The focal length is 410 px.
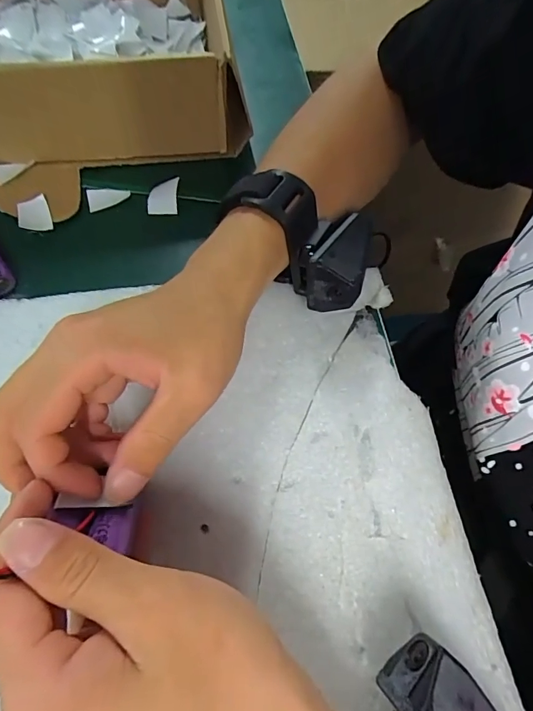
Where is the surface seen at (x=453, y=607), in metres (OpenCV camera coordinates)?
(0.088, 0.118, 0.195)

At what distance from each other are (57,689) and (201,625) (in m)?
0.041

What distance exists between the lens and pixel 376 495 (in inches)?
8.43

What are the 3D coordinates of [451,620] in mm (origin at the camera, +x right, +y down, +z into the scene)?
(86, 123, 192)

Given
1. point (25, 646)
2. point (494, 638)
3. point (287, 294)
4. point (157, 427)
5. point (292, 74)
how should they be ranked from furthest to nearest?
point (292, 74), point (287, 294), point (494, 638), point (157, 427), point (25, 646)

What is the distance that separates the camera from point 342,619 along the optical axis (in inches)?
7.49

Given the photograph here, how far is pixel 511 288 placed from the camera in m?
0.203

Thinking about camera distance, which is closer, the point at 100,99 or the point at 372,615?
the point at 372,615

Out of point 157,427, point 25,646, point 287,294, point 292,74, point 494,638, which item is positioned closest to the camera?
point 25,646

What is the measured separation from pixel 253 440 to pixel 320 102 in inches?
9.13

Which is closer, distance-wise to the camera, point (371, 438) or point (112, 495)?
point (112, 495)

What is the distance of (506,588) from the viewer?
28.5 cm

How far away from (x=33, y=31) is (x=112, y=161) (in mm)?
142

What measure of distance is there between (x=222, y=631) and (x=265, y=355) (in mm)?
147

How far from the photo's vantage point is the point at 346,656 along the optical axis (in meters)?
0.186

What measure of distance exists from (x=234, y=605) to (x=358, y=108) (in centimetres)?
29.2

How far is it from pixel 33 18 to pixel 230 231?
0.974ft

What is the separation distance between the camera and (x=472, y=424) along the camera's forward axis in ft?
0.771

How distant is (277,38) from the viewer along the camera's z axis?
1.315 ft

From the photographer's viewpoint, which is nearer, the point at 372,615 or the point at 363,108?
the point at 372,615

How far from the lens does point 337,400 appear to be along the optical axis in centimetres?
23.6

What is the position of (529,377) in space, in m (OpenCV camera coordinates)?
(0.129, 0.011, 0.202)

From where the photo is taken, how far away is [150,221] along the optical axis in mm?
299
